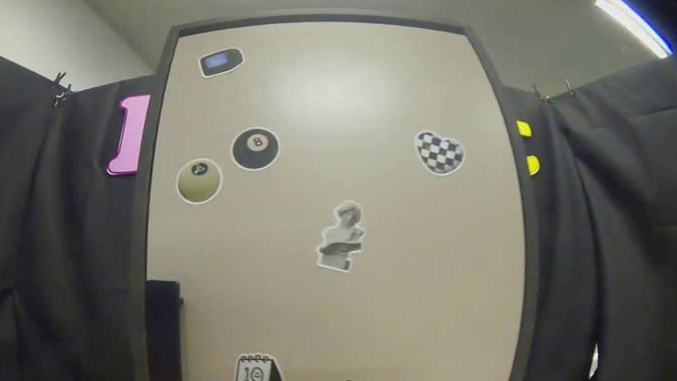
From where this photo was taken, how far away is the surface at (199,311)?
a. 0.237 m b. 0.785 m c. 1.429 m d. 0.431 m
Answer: a.
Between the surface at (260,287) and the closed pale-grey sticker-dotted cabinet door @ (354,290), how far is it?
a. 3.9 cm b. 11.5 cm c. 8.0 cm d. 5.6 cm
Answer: c.
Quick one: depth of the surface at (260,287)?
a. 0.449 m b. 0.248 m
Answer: b.
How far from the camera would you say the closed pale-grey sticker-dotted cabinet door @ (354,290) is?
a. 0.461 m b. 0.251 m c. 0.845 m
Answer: b.
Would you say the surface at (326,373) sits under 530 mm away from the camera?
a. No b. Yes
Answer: b.
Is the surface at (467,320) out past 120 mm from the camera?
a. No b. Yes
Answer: b.
